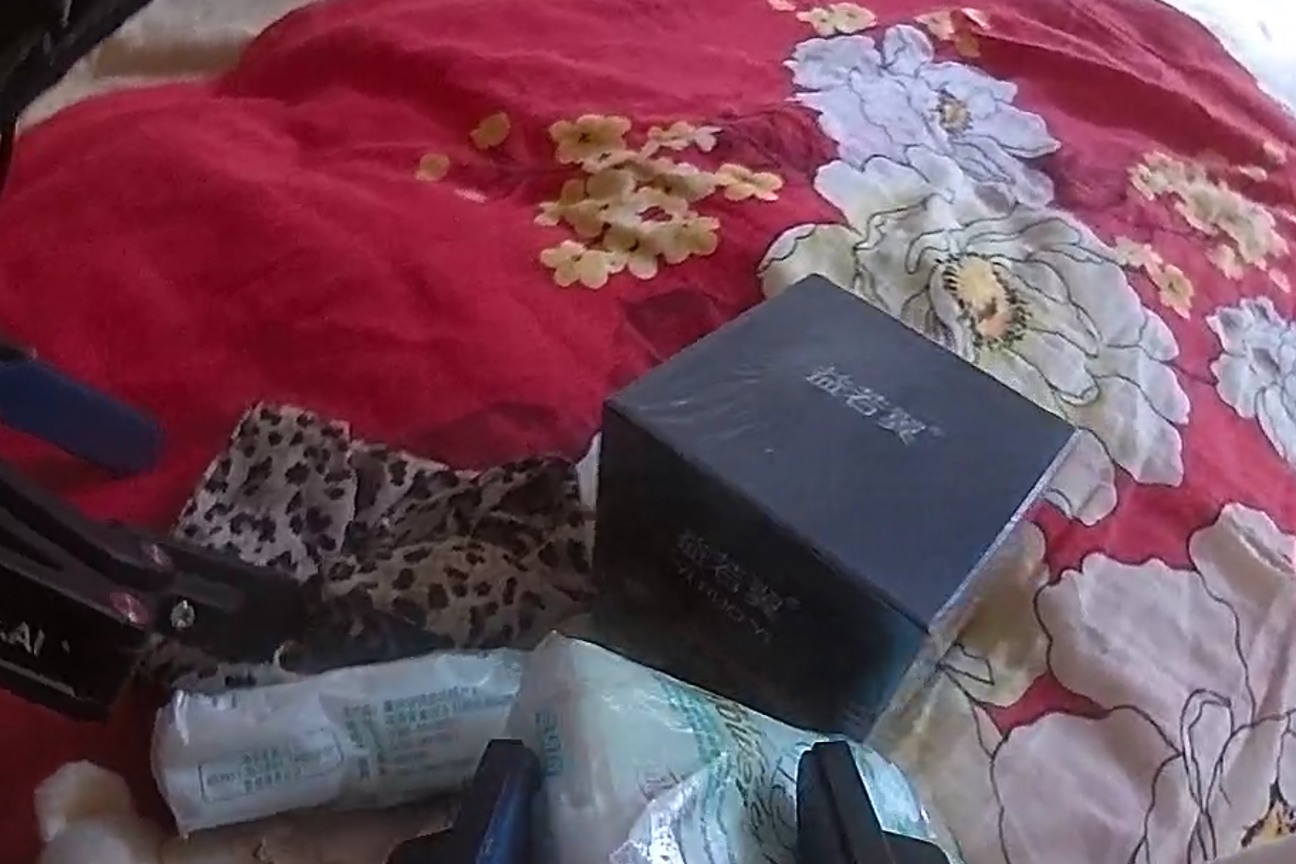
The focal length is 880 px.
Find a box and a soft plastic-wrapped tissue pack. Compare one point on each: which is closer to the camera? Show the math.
Box: at (815, 480), depth ≈ 15.4 cm
Soft plastic-wrapped tissue pack: at (665, 844), depth ≈ 10.6 cm
Comparison: 10.6 < 15.4
Closer: soft plastic-wrapped tissue pack
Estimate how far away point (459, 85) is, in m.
0.308
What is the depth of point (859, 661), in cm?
14.9
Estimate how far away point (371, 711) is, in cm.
13.7
